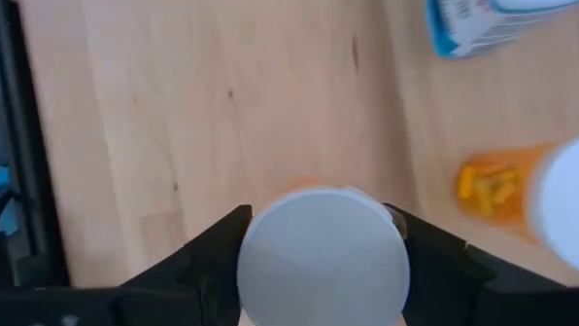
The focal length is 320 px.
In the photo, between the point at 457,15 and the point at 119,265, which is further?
the point at 119,265

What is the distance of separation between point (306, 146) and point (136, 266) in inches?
5.88

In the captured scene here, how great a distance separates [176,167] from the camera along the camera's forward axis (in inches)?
8.70

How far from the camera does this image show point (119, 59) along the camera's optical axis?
0.733 ft

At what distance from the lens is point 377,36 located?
209mm

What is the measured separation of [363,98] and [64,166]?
221mm

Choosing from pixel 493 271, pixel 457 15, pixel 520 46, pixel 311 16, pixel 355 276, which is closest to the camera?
pixel 493 271

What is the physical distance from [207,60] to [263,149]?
0.07 meters

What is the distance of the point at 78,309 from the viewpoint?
0.112 ft

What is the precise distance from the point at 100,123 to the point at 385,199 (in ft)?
0.68

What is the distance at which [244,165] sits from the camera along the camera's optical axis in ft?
0.71

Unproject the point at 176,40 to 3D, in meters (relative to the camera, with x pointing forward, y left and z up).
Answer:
(0.220, 0.080, 0.086)

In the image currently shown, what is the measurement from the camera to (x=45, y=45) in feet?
0.75

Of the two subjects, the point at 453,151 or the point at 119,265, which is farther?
the point at 119,265

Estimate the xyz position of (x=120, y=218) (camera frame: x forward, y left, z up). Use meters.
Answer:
(0.225, 0.122, -0.040)

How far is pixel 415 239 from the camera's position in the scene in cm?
8.0

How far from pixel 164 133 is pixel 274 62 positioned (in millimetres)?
92

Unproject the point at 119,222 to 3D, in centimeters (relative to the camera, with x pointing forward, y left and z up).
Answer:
(22.5, 12.3, -4.3)

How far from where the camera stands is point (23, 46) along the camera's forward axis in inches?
9.12

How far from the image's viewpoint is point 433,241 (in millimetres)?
75

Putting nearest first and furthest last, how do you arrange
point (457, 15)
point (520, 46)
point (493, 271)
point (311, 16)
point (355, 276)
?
point (493, 271) → point (355, 276) → point (457, 15) → point (520, 46) → point (311, 16)

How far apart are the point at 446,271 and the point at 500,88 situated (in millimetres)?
133
